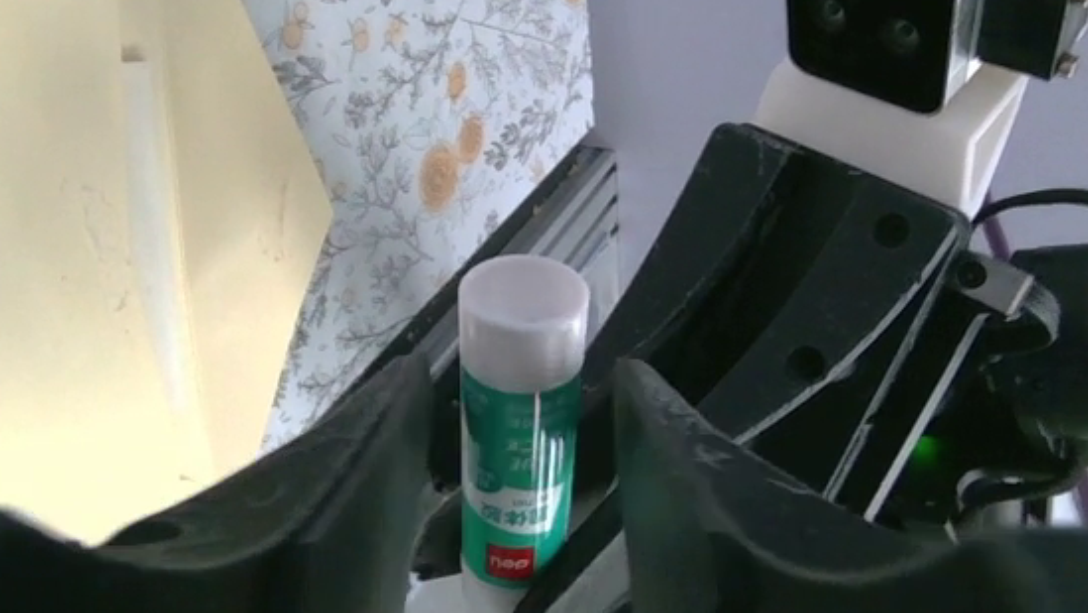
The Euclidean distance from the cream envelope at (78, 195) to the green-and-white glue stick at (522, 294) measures 20.3 cm.
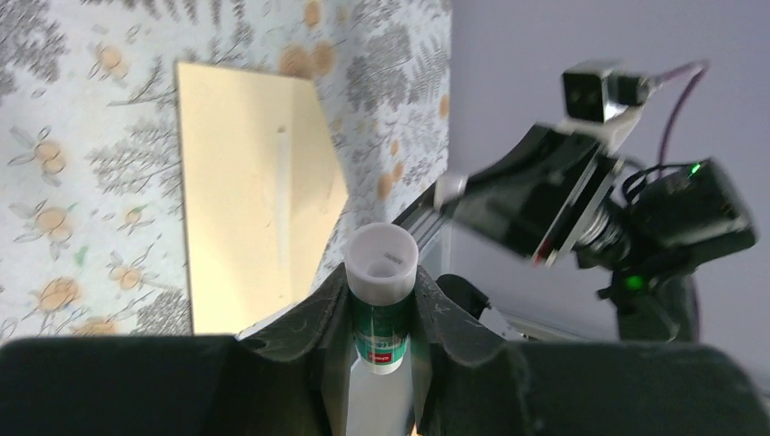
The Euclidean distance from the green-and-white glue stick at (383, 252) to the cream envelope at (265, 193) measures 25.8 cm.
